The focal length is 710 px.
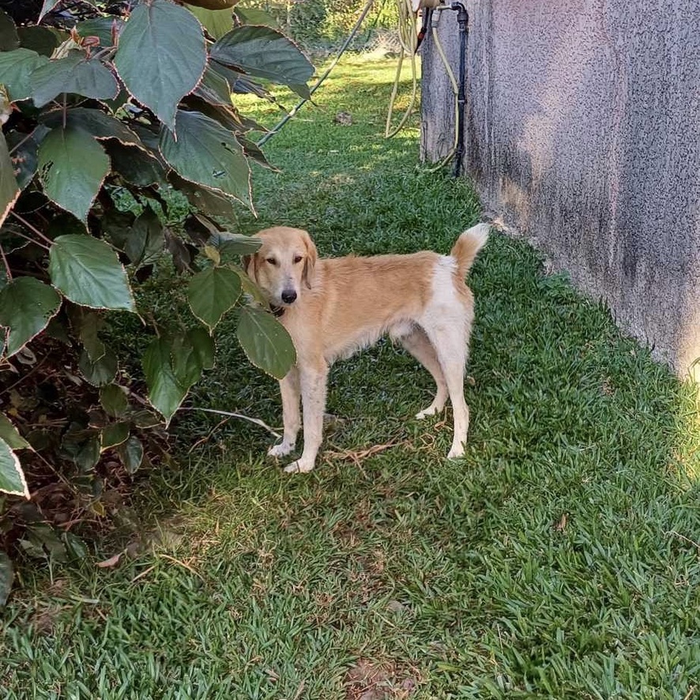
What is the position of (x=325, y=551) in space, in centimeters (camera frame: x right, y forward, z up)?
(-9, 251, -72)

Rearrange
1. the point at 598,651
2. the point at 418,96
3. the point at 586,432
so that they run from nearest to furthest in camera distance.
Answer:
1. the point at 598,651
2. the point at 586,432
3. the point at 418,96

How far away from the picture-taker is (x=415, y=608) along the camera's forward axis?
87.6 inches

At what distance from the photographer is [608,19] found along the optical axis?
373 centimetres

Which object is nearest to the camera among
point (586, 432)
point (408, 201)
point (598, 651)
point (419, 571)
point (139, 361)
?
point (598, 651)

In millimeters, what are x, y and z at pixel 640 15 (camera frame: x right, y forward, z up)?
(1395, 3389, 1607)

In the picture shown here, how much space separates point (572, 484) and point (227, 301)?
66.8 inches

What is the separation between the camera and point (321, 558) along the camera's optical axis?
2.47 metres

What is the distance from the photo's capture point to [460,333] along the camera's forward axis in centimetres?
317

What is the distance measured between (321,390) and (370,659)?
125cm

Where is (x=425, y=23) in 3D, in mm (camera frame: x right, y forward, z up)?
(669, 6254, 2896)

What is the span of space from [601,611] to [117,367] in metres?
1.60

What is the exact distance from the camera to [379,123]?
11609mm

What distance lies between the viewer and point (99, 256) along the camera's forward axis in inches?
52.4

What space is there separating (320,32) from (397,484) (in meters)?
21.1

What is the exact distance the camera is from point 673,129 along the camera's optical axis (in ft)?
10.4

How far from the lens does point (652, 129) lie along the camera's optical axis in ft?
11.0

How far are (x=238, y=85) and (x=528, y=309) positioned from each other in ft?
9.55

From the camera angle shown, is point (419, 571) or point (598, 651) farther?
point (419, 571)

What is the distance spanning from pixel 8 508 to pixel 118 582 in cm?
45

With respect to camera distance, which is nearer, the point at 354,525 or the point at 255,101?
the point at 354,525

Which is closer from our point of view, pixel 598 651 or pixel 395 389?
pixel 598 651

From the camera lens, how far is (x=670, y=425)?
294 centimetres
